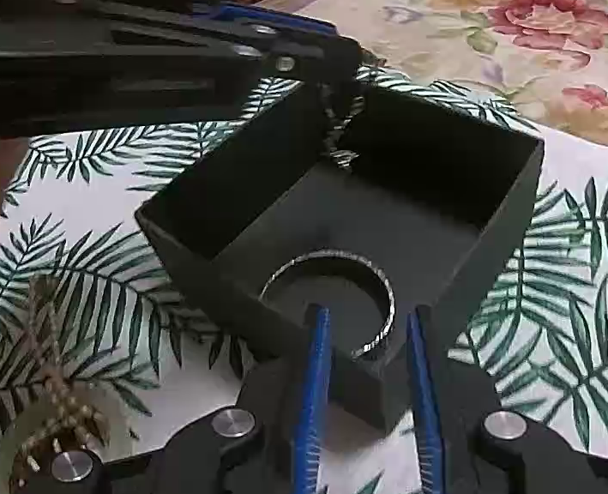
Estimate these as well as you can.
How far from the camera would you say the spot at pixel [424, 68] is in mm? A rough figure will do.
876mm.

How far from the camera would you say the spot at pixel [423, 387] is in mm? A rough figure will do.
92mm.

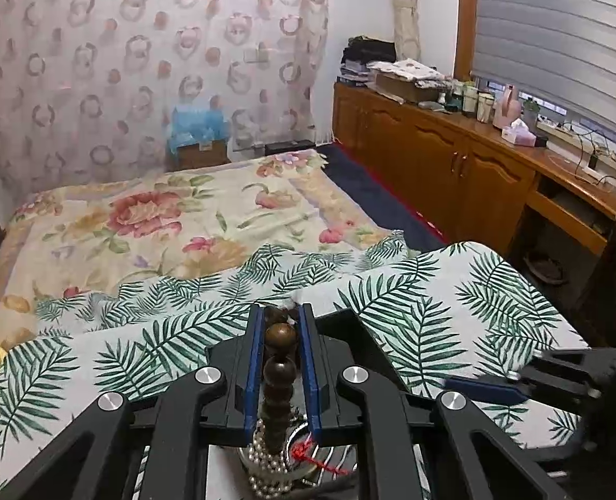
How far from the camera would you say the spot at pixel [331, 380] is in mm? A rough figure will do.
80mm.

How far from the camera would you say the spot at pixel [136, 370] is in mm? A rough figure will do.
256mm.

